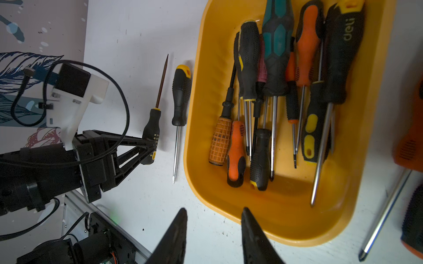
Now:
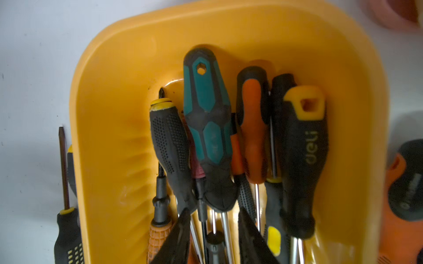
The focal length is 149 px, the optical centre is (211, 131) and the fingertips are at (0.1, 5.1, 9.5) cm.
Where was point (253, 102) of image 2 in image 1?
[310, 21]
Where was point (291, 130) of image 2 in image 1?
[335, 19]
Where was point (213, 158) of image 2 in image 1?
[277, 52]
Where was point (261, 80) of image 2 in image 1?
[319, 6]
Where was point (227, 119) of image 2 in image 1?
[290, 27]
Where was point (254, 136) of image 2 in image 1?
[308, 46]
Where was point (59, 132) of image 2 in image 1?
[166, 59]
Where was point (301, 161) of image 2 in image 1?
[339, 40]
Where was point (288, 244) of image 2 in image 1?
[322, 119]
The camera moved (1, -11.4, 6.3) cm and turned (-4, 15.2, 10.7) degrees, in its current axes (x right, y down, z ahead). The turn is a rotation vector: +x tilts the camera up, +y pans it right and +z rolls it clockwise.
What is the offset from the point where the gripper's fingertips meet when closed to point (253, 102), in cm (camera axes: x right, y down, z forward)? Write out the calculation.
Same point in image 1: (310, 21)
Lens distortion: small, but non-square pixels can throw off triangulation
Depth by eye ≈ 10.4 cm
Right of the camera ≈ 2.9 cm
Down from the camera ≈ -1.8 cm
Offset = (right, down, depth) - fingertips = (2.9, -1.8, 10.4) - (0.1, 5.1, 9.5) = (2.8, -6.9, 0.9) cm
If I closed now, would that point be between the fingertips? no
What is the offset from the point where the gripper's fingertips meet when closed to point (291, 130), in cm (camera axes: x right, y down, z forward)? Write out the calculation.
Same point in image 1: (335, 19)
Lens distortion: small, but non-square pixels can throw off triangulation
Depth by eye ≈ 8.4 cm
Right of the camera = (x - centre x) × depth / focal length = (291 - 211) × 8.4 / 149 = 4.5 cm
Down from the camera = (y - centre y) × depth / focal length = (130 - 131) × 8.4 / 149 = -0.1 cm
Offset = (right, down, depth) - fingertips = (4.5, -0.1, 8.4) - (0.1, 5.1, 9.5) = (4.4, -5.2, -1.1) cm
If I closed now, would that point be between the fingertips? no
